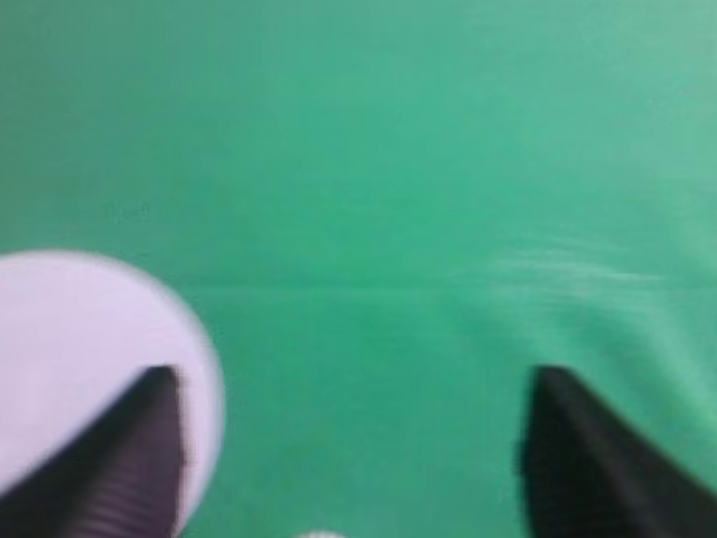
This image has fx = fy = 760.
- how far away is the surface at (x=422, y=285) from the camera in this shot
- 31.0 centimeters
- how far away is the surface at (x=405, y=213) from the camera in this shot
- 30.6 centimeters
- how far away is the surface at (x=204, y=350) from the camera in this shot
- 28.6 centimeters
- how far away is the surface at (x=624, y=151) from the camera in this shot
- 33.3 centimeters
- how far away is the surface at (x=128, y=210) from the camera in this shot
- 27.5 centimeters
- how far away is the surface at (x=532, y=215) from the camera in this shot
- 32.2 centimeters
